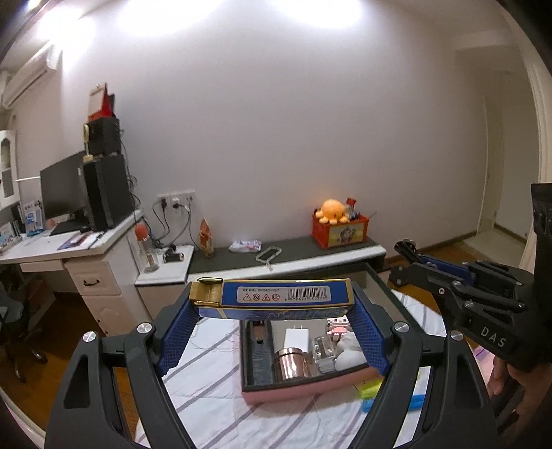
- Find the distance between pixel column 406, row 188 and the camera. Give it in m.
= 1.50
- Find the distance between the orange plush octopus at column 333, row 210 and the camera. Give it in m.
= 1.21
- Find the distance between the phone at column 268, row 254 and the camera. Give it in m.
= 1.25
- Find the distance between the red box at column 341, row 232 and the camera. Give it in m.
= 1.25
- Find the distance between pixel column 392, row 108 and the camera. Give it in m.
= 1.24
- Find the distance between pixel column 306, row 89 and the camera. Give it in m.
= 1.11
